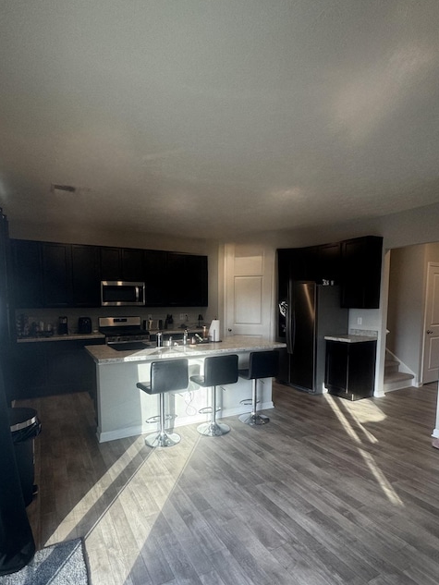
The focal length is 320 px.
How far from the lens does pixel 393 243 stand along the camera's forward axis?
4.96 metres

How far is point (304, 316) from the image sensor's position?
540cm

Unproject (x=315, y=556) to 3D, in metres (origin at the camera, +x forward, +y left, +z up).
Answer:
(1.75, -0.57, -1.56)

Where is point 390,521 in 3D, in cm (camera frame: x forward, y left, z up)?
(208, -116, -157)

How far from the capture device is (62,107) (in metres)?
2.17

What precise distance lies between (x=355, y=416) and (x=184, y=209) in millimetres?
3597

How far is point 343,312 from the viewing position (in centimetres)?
558

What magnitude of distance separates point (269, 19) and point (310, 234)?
195 inches

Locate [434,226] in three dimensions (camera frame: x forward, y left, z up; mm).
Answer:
(4439, -2774, 806)

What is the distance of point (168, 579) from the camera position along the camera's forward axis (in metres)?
1.57

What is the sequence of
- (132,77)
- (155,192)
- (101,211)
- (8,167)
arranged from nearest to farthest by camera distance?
(132,77) < (8,167) < (155,192) < (101,211)

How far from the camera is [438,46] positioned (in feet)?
5.70

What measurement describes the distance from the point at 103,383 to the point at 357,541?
101 inches

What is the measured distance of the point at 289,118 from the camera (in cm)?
234

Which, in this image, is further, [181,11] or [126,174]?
[126,174]

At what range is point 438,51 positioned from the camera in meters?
1.76

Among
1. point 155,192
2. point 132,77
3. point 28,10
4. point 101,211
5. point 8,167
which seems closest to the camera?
point 28,10

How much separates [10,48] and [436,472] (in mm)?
4187

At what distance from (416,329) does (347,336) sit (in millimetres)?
1501

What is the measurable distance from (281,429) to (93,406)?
2.59 meters

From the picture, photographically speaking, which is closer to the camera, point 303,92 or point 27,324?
point 303,92

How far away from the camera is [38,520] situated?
2.02 meters

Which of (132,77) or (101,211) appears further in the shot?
(101,211)
